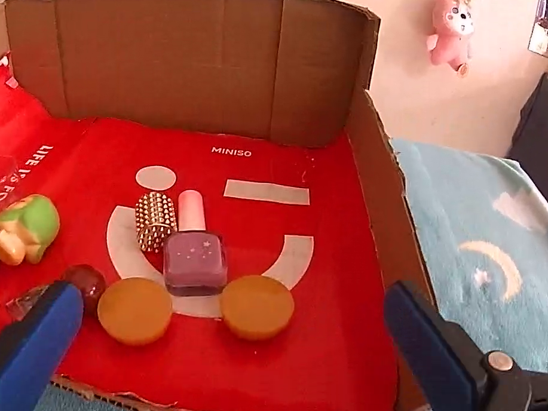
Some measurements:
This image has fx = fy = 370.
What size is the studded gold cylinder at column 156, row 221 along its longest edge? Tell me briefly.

Looks like 38 mm.

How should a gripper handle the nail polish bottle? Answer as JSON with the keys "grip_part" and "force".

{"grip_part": "sides of the bottle body", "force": "gentle but firm"}

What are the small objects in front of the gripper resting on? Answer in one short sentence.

They are resting on a red sheet with white printing, inside an open cardboard box.

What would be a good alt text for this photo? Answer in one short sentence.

A gripper reaches toward a mix of small colorful items in an open cardboard box.

